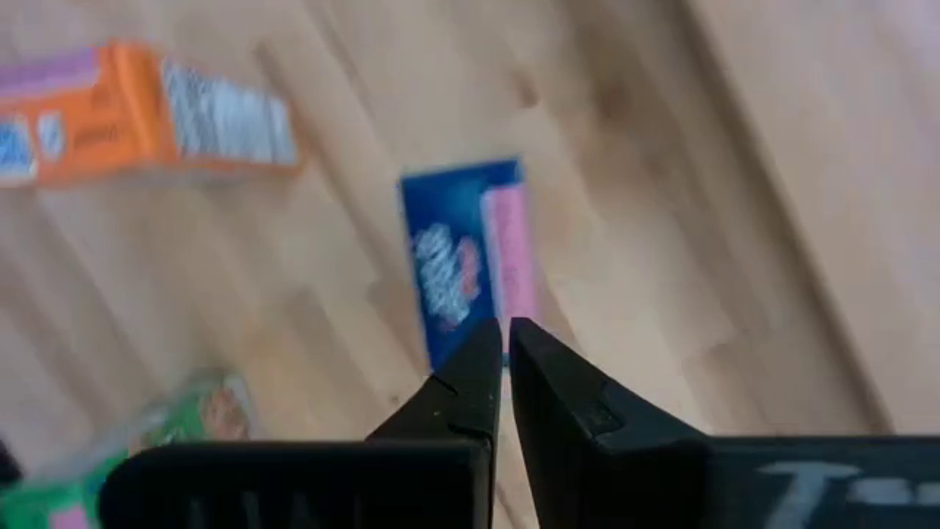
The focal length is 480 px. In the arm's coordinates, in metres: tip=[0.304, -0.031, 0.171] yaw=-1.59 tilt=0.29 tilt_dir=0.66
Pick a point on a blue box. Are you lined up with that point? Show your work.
Blue box: pixel (463, 257)
Going straight down, the gripper lands at: (525, 297)
Error right in the picture ≈ -0.020 m
Error up in the picture ≈ 0.014 m
Picture right, in the arm's axes = (cos(yaw), sin(yaw)) = (cos(-1.59), sin(-1.59)) = (-0.019, -1.000)
Picture up, in the arm's axes = (-sin(yaw), cos(yaw)) = (1.000, -0.019)
Move = error right × picture right + error up × picture up = -0.020 × (-0.019, -1.000) + 0.014 × (1.000, -0.019) = (0.014, 0.020) m
Target = tip + move = (0.304, -0.031) + (0.014, 0.020) = (0.318, -0.011) m
Length of the move = √(0.014² + 0.020²) = 0.024 m
Lined up (within 0.02 m)? 0.024 ≥ 0.02, so no
